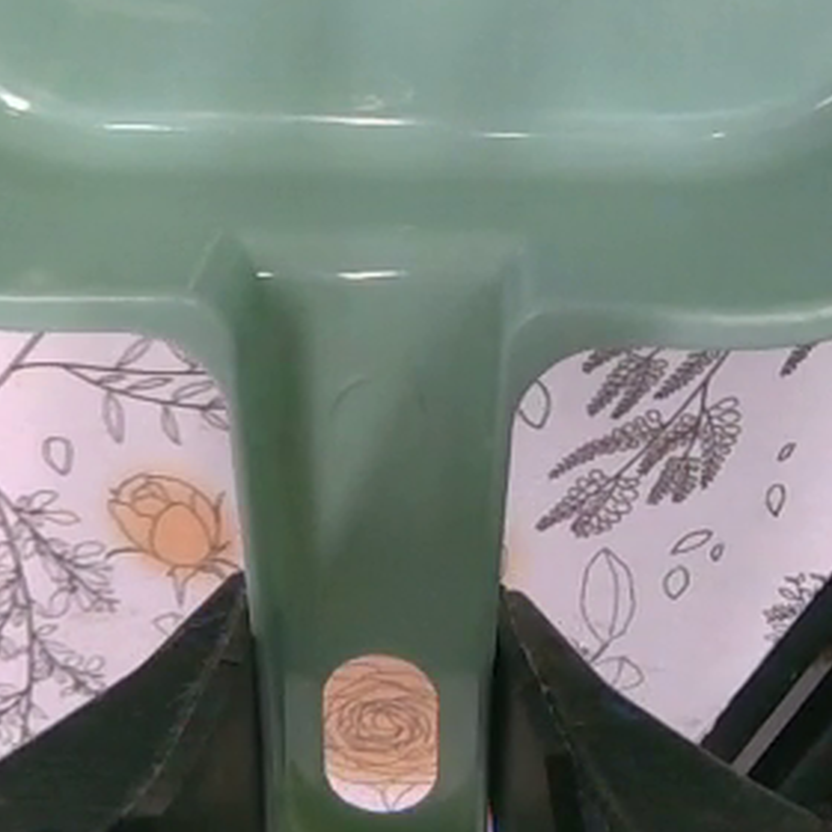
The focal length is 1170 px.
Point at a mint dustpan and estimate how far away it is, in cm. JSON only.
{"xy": [387, 78], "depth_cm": 12.2}
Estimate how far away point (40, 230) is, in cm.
11.1
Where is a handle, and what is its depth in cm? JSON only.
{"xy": [366, 355], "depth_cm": 10.5}
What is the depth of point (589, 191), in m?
0.120
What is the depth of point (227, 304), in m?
0.100
